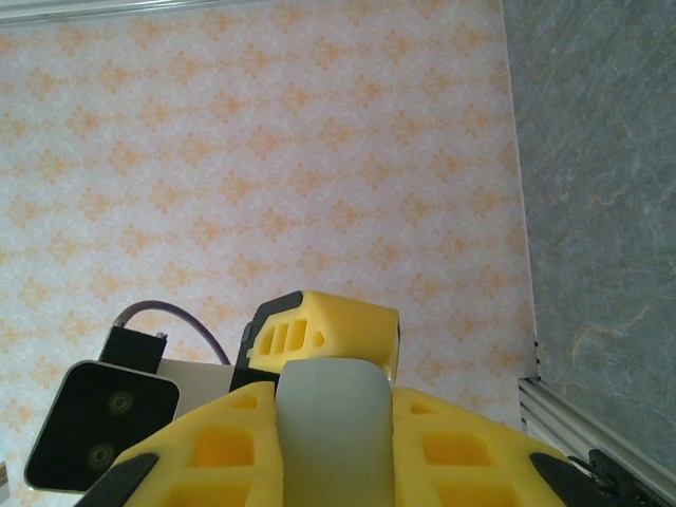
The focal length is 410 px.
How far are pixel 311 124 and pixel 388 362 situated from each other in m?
0.661

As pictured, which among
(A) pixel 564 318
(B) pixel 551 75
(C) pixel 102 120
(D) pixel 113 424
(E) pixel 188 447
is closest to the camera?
(E) pixel 188 447

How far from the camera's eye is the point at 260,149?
2.356 feet

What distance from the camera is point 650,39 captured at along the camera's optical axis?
0.364 metres

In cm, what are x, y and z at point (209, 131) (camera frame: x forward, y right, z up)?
(71.5, -23.0, 20.6)

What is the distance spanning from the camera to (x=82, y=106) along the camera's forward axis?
0.709m

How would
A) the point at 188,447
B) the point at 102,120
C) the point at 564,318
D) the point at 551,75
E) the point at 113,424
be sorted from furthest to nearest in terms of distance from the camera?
the point at 102,120 > the point at 564,318 > the point at 551,75 > the point at 113,424 > the point at 188,447

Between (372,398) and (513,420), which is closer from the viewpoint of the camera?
(372,398)

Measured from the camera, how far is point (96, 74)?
2.320 feet

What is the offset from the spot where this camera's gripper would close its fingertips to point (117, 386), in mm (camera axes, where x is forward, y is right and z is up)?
(57, -83, -15)

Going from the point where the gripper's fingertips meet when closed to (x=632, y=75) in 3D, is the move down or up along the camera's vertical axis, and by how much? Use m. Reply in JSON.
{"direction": "up", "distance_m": 0.201}

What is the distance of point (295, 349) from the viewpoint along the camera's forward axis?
5.21 inches

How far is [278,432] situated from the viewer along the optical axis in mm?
72

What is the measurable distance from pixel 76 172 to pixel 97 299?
0.735ft

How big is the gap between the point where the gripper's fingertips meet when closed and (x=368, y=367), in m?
0.014

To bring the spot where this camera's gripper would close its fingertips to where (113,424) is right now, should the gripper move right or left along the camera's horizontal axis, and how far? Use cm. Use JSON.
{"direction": "left", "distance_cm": 8.2}

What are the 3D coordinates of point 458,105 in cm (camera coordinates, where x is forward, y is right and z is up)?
(72.3, 20.5, 25.5)

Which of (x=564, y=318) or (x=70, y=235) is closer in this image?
(x=564, y=318)

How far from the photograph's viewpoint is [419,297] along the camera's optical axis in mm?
733

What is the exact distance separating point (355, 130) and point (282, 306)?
617mm

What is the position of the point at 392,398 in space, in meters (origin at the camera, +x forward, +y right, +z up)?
(0.083, 0.010, -0.030)

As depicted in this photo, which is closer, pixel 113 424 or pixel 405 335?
pixel 113 424

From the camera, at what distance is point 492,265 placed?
733 millimetres

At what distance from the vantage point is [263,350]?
151 millimetres

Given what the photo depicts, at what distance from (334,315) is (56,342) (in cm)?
79.8

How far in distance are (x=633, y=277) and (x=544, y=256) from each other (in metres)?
0.179

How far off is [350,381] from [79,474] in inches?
4.62
